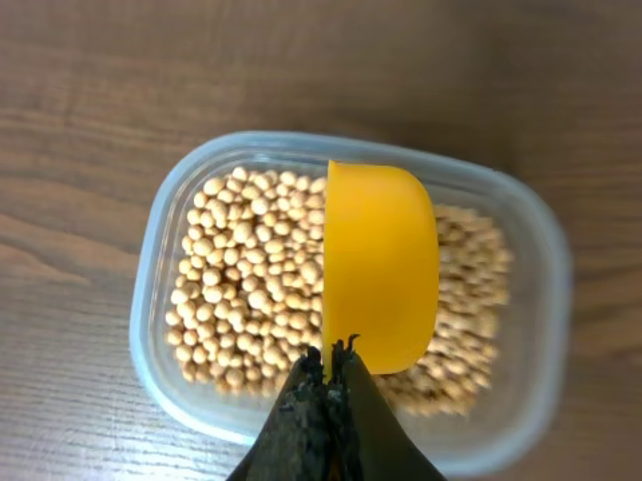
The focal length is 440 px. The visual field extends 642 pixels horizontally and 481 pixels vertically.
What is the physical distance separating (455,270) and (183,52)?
18.9cm

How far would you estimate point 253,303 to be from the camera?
17.8cm

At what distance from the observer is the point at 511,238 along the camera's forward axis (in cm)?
17.7

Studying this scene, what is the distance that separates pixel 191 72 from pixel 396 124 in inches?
4.66

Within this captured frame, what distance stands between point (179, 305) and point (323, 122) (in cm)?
12.9

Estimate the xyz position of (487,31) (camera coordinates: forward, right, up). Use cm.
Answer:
(24.9, 9.6, 12.1)

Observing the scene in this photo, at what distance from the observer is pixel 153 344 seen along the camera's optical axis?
0.16 m

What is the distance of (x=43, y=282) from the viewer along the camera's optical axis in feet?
0.75

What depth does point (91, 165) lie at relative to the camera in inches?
9.29

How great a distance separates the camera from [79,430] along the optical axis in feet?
0.73

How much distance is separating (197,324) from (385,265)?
93mm

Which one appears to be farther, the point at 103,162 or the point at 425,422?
the point at 103,162

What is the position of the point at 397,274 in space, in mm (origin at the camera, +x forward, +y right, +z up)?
(110, 19, -9)

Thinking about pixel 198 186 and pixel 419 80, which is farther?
pixel 419 80

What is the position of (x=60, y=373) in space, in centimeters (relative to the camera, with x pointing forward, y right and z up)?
(22.6, -13.7, -7.0)

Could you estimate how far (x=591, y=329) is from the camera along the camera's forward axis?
9.22 inches

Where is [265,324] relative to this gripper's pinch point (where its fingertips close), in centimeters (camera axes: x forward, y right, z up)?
(8.3, -2.2, 0.0)

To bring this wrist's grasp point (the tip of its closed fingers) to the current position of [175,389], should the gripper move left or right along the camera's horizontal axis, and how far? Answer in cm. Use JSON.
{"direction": "left", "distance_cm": 5.3}

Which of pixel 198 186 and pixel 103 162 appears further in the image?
pixel 103 162

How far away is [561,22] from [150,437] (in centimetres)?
32.5

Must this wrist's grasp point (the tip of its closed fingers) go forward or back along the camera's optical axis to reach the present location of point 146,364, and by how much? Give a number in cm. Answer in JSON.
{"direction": "forward", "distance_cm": 6.2}

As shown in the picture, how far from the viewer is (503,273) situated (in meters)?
0.18

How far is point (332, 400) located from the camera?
7.9cm

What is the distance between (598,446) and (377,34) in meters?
0.26

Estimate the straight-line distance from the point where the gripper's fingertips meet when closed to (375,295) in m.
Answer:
0.03
